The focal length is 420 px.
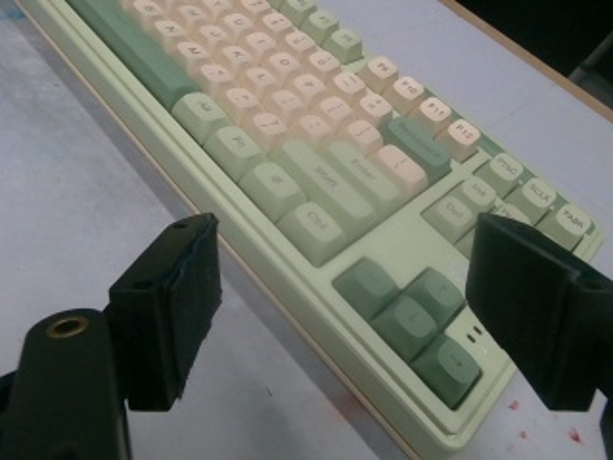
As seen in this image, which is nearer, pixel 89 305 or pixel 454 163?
pixel 89 305

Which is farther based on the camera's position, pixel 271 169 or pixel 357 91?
pixel 357 91

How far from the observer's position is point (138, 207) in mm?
170

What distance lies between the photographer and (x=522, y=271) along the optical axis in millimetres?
81

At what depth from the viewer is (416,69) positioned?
12.64 inches

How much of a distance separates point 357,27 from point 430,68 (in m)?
0.068

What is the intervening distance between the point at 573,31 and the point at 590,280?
1702 millimetres

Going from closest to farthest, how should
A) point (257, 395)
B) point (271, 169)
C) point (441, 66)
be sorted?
point (257, 395)
point (271, 169)
point (441, 66)

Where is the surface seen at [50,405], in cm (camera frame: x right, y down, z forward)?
(-3.3, 2.2, 5.3)

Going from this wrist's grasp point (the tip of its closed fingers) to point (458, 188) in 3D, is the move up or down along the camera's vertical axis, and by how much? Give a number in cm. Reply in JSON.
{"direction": "up", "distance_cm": 2.5}

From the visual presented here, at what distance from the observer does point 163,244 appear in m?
0.083

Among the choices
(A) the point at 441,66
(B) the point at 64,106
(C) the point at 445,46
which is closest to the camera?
(B) the point at 64,106

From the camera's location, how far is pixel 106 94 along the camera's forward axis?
18.9 centimetres

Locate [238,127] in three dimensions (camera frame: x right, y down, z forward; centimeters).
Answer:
(-2.9, -4.4, 18.0)

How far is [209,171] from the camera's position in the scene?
0.539 feet

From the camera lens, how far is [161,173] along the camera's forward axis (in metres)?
0.180

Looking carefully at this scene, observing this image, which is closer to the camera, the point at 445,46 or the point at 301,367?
the point at 301,367

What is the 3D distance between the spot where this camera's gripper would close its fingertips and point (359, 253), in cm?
4.8

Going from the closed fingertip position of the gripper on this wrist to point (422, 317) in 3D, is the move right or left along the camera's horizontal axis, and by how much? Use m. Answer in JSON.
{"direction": "right", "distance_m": 0.029}

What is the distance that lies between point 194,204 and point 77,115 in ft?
0.242

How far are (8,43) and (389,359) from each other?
0.231 meters

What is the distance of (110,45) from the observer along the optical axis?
19.3 centimetres

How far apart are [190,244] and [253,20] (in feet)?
0.610

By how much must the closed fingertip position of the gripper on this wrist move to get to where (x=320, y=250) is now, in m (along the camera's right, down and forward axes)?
(-0.005, 0.001, 0.038)

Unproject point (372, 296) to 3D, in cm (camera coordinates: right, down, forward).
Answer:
(2.3, 2.3, 14.2)

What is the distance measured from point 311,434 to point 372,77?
17.4 cm

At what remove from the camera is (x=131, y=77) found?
0.184 m
